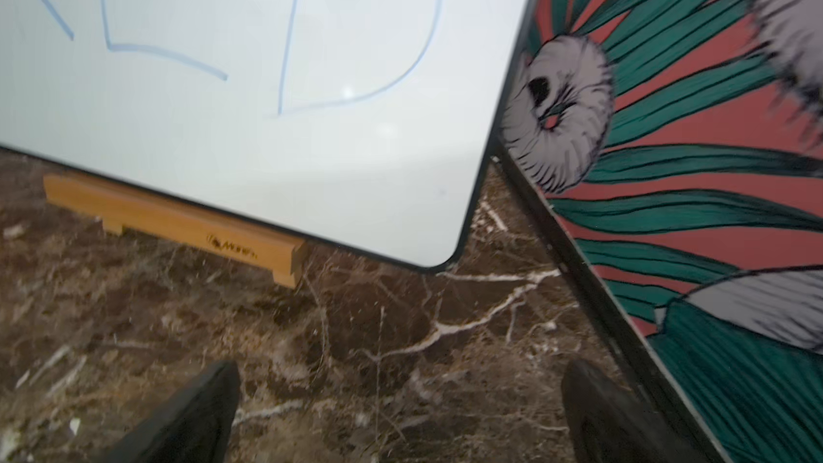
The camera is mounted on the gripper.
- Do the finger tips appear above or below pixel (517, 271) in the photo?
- Below.
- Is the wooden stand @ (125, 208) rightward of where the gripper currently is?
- No.
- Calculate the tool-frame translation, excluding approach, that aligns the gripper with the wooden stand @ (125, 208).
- Left 203 millimeters and down 31 millimeters.
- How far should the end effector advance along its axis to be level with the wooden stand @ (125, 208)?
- 145 millimeters.
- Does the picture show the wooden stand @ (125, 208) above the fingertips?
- Yes.
